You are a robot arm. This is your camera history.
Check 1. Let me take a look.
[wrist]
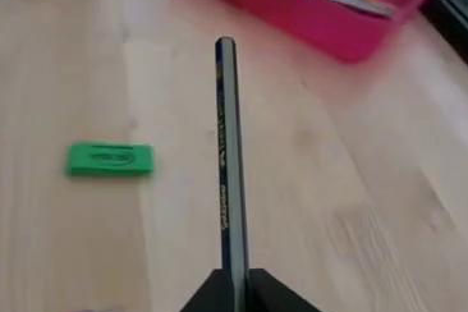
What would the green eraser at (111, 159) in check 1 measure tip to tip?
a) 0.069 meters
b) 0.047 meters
b)
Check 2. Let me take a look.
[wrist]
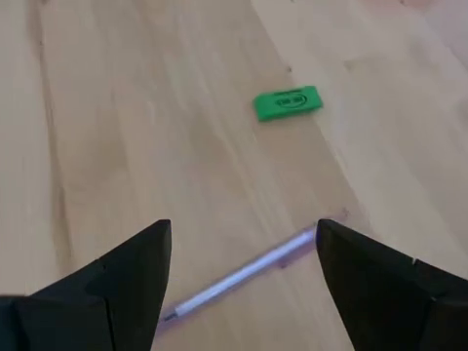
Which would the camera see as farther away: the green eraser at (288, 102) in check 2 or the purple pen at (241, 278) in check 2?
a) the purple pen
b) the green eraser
b)
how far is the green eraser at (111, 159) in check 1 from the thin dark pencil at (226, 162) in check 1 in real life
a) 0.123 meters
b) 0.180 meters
a)
